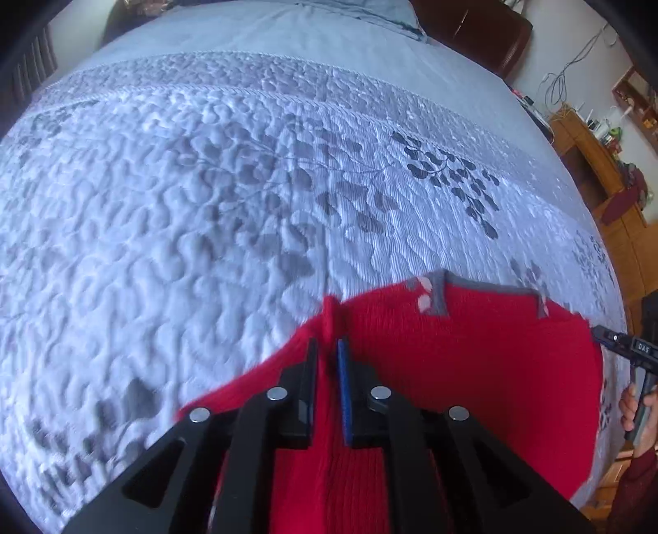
**Need the farther of point (265, 151) and point (173, 409) from the camera.**
Point (265, 151)

**How far back from the lens is point (545, 285), in centimetres? No need to be exact.**
25 centimeters

**Tell me if point (195, 388) is beyond 5.8 centimeters from the camera. (Y/N)**
Y

**Along the viewing direction, how far away is point (112, 301), in centimetres? No need to be exact.**
12 centimeters

